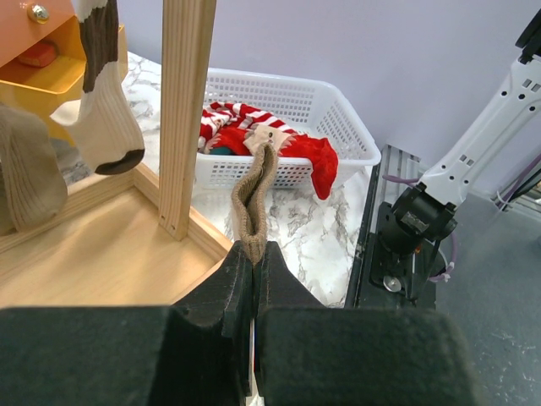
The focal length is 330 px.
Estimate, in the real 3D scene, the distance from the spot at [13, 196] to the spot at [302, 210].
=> 41.5 cm or so.
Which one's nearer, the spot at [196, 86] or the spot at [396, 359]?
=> The spot at [396, 359].
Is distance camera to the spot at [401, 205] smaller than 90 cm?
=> Yes.
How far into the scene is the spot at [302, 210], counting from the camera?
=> The spot at [302, 210] sits about 60.1 cm away.
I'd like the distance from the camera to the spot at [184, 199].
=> I'd say 42.2 cm.
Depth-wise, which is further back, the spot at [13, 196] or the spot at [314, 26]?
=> Looks like the spot at [314, 26].
